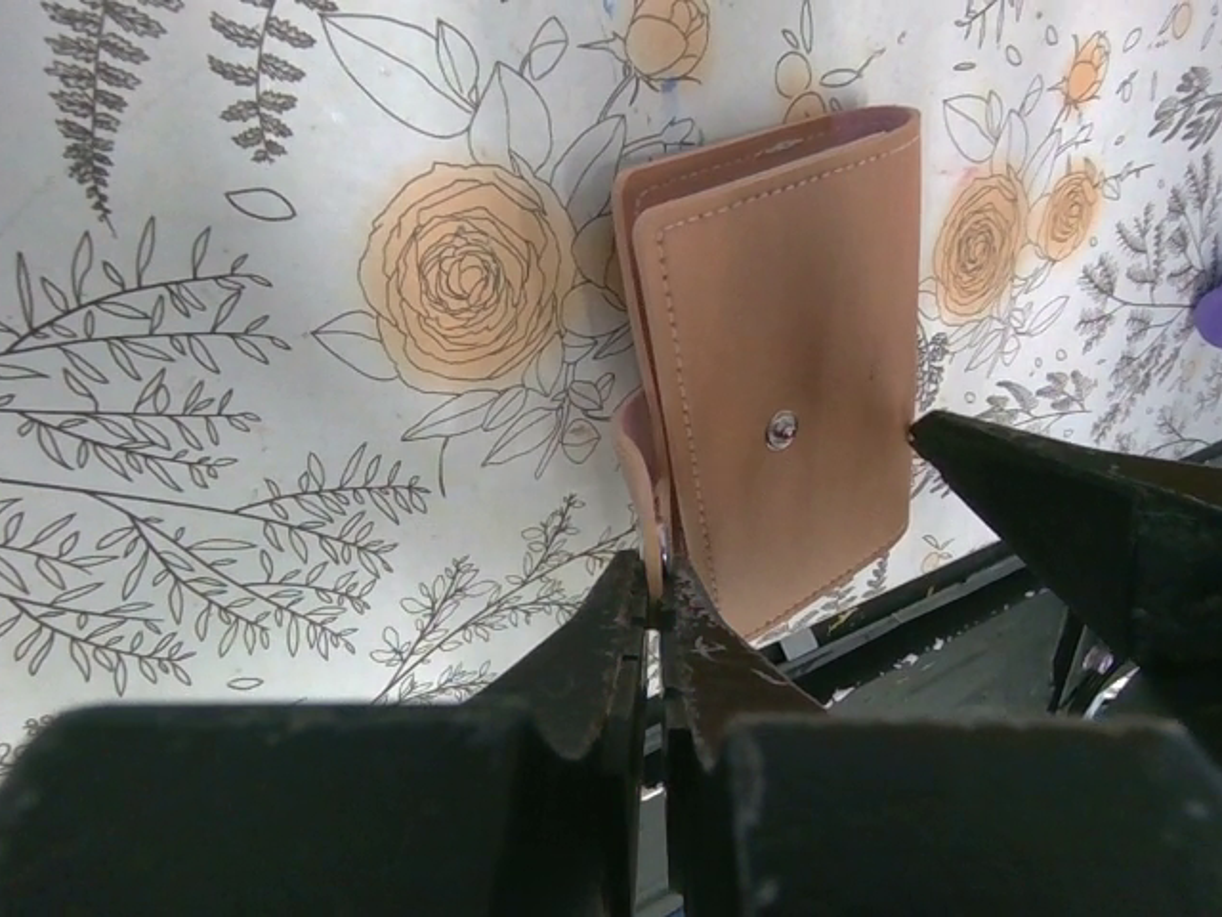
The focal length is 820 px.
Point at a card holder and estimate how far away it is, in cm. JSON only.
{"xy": [768, 230], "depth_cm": 15.1}
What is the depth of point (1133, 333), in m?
0.295
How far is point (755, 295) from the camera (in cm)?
15.4
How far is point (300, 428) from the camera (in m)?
0.136
